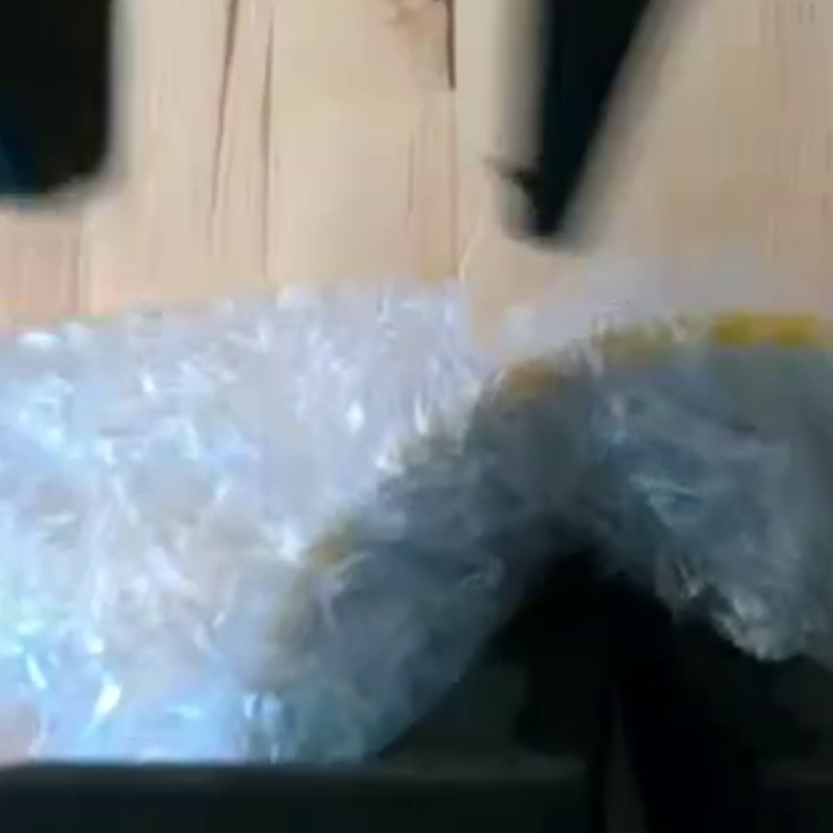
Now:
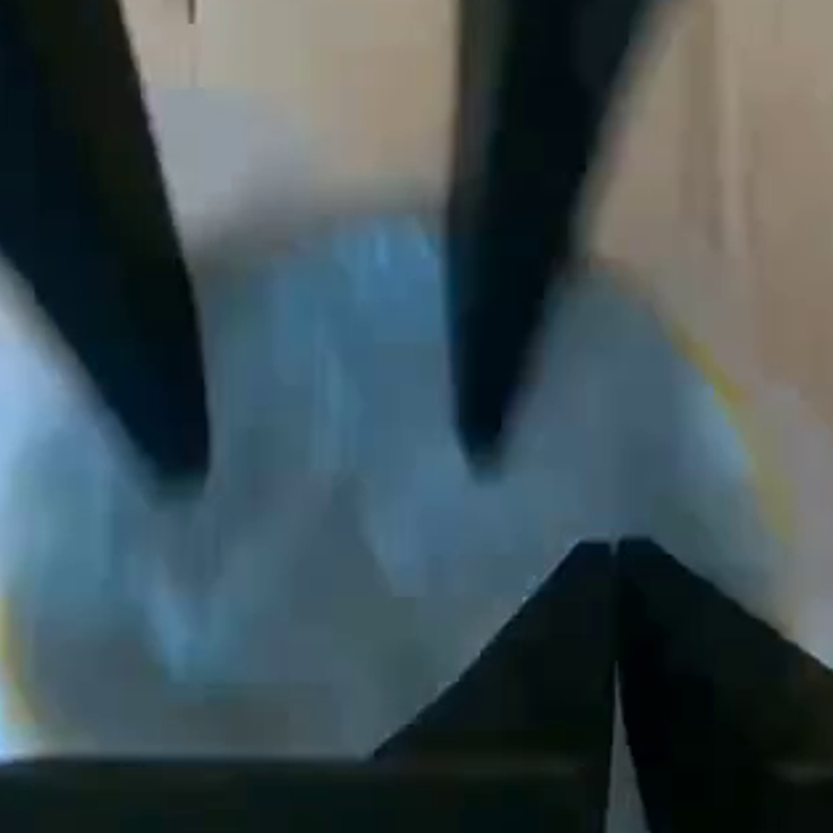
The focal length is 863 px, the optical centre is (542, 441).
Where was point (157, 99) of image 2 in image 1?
[410, 152]
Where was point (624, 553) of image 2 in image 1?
on the gripper
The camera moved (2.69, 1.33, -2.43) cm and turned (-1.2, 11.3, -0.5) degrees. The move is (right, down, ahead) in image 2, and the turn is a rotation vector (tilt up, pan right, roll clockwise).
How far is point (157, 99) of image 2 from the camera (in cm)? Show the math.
Same point in image 1: (410, 152)
Lens distortion: small
With the camera's turn undone = (410, 152) rotated by (1.2, -11.3, 0.5) degrees = (229, 114)
Disparity in x = 229 − 157 = 72 px
Pixels from centre = 229 − 542 = -313 px
Depth = (focal length × move right − pixels from centre × move ahead) / disparity = (863 × 2.69 − (-313) × (-2.43)) / 72 = (2321.47 − 760.59) / 72 = 1560.88 / 72 = 21.7 cm
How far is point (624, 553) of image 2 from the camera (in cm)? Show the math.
Same point in image 1: it moves with the camera, so can't triangulate
Estimated depth ≈ 10.0 cm
